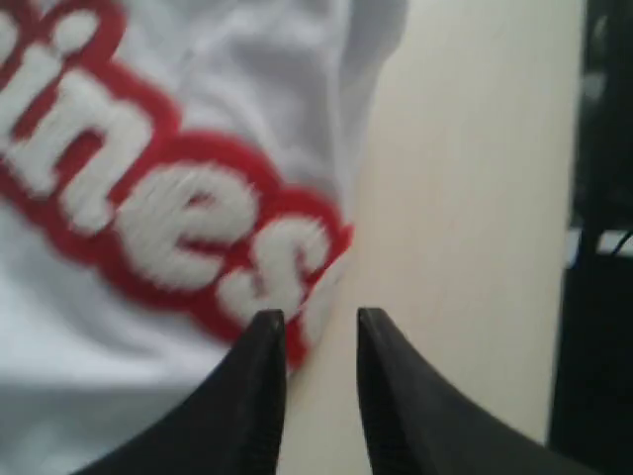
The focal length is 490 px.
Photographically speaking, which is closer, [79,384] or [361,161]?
[79,384]

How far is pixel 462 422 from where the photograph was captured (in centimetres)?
7.2

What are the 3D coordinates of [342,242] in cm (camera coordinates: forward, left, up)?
(19.3, -1.1, -1.1)

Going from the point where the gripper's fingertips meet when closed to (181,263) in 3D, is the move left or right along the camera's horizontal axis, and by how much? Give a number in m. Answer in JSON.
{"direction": "left", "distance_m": 0.045}

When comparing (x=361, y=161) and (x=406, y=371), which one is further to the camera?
(x=361, y=161)

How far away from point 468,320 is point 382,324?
136 millimetres

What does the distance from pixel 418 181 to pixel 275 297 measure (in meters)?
0.103

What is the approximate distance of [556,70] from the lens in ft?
0.878

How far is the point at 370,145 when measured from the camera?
23.6cm

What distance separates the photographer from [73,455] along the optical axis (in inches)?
6.65

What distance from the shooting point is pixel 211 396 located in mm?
78

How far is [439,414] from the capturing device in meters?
0.074

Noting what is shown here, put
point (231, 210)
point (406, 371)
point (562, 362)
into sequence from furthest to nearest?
point (562, 362) → point (231, 210) → point (406, 371)

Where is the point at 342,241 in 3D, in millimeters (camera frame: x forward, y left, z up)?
(192, -11, -10)

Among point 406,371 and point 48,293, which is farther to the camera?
point 48,293

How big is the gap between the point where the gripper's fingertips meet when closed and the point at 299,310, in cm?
6.3

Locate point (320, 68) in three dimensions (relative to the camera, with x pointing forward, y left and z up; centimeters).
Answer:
(17.3, -0.2, 5.2)

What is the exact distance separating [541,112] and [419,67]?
7.0 cm

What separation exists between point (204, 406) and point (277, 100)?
0.117 meters

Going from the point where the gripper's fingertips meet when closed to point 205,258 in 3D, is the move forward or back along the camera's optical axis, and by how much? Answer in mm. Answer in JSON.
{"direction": "forward", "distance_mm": 40}

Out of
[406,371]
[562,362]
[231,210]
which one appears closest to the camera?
[406,371]

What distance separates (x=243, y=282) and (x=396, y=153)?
4.34 inches

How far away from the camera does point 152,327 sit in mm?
164

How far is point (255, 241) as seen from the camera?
0.164 metres

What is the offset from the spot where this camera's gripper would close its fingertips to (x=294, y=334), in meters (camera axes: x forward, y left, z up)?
(0.065, 0.009, -0.013)

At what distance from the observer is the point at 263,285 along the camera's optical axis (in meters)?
0.168

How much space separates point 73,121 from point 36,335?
0.235 feet
